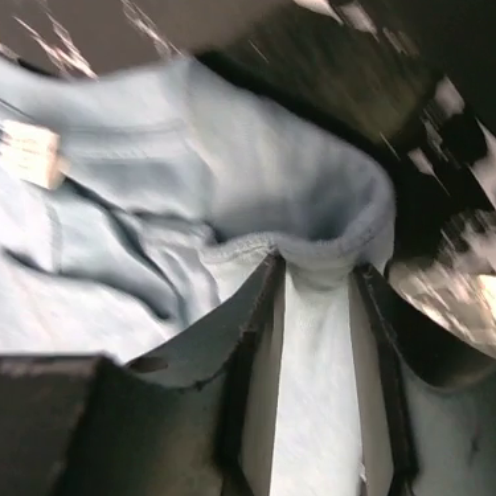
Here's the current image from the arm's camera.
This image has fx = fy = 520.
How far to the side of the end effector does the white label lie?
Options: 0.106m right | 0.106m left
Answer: 0.106m left
